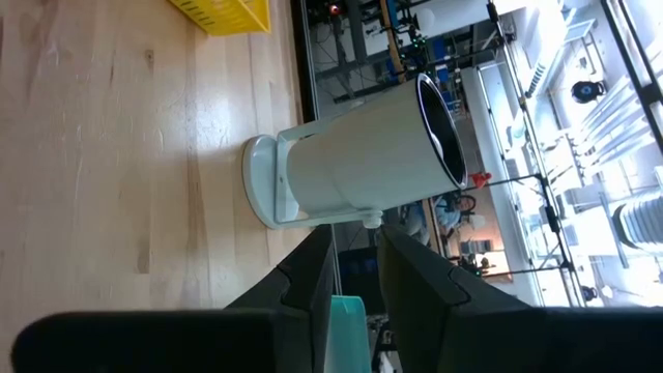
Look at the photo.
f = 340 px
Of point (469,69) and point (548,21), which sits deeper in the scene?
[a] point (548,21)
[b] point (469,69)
b
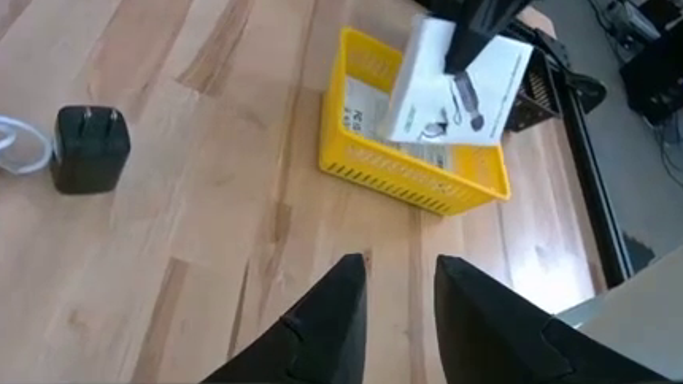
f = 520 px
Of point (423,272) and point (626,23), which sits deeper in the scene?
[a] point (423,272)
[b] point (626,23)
b
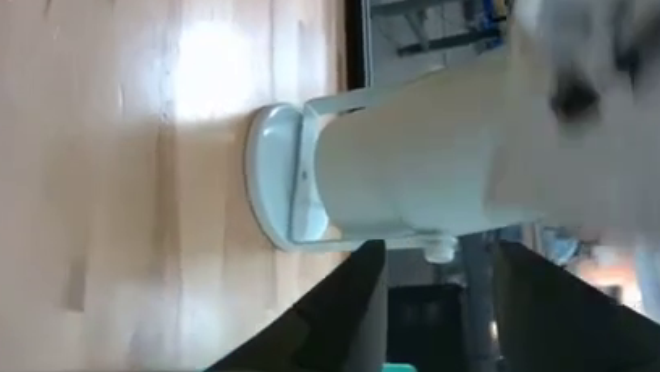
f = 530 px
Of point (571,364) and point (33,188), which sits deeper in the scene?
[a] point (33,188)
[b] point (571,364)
a
